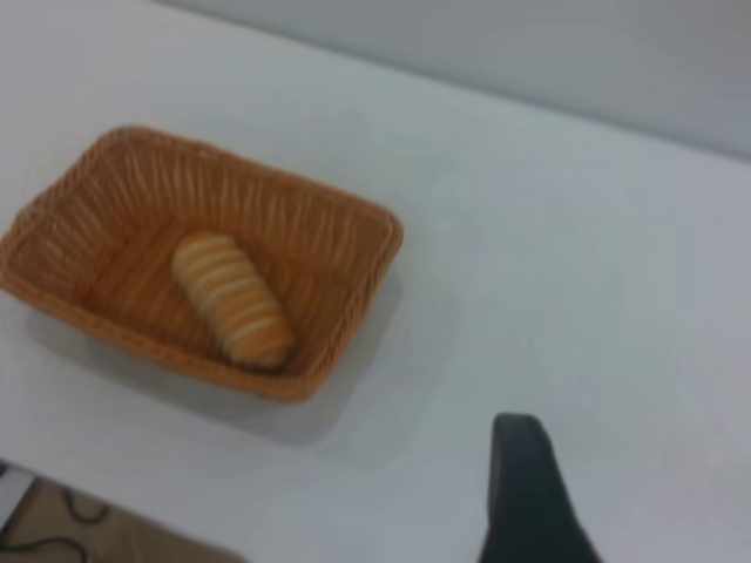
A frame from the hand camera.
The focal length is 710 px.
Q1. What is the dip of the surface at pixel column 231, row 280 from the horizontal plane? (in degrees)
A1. 7

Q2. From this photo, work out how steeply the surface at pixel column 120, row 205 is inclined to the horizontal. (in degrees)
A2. 70

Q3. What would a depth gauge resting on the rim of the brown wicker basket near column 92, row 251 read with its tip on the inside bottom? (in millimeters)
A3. 81

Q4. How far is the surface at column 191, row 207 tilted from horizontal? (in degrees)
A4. 68

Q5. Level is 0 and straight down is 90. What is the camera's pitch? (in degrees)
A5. 55

